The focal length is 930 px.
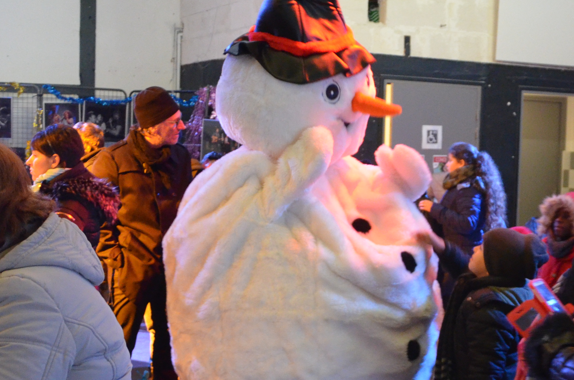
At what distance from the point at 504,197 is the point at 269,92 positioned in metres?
2.28

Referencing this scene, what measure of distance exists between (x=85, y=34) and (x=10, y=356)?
9196 millimetres

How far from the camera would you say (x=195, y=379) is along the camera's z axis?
10.9ft

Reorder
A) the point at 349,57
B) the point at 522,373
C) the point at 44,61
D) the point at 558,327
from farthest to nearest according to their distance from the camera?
1. the point at 44,61
2. the point at 349,57
3. the point at 522,373
4. the point at 558,327

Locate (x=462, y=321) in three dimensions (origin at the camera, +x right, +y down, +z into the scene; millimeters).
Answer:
(588, 439, 3068)

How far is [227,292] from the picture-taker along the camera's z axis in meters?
3.13

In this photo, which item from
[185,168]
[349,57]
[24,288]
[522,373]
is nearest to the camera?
[24,288]

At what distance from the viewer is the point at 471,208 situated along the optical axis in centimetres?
472

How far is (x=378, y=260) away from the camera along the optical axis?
3144mm

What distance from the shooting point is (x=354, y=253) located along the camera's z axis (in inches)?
123

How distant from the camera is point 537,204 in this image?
9.45 meters

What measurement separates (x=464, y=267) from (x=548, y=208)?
2.38 feet

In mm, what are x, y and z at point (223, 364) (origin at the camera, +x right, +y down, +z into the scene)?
(-215, 594, 3172)

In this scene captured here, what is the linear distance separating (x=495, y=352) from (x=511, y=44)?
19.7 ft

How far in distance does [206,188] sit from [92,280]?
4.90 ft

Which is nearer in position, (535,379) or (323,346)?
(535,379)

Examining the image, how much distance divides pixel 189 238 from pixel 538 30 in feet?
20.3

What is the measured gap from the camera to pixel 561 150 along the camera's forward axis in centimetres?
965

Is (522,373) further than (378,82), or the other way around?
(378,82)

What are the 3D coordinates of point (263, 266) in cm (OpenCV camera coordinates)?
(-7, 26, 311)

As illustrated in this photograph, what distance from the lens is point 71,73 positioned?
1037 centimetres

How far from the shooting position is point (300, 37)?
3301 mm
